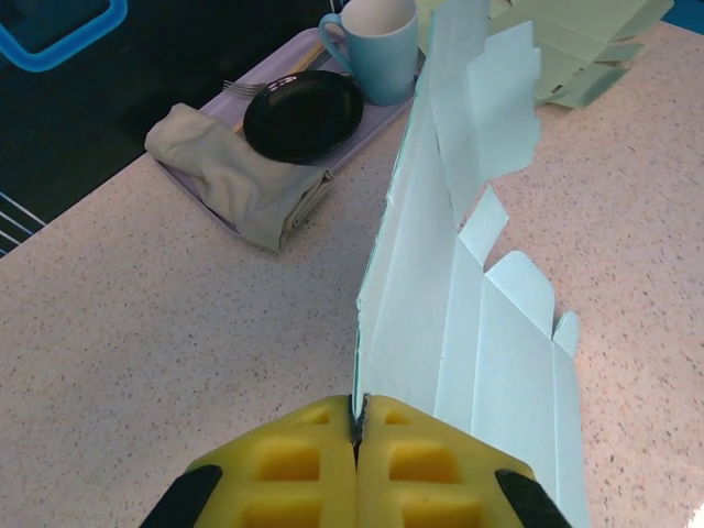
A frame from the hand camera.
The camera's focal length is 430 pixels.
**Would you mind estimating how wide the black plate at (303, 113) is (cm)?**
14.9

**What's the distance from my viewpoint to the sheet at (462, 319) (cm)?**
25.5

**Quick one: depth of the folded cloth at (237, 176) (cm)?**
45.2

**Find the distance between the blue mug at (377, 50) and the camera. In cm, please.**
45.2

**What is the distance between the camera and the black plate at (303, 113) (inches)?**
21.0

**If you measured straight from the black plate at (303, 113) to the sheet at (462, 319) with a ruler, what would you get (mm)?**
378

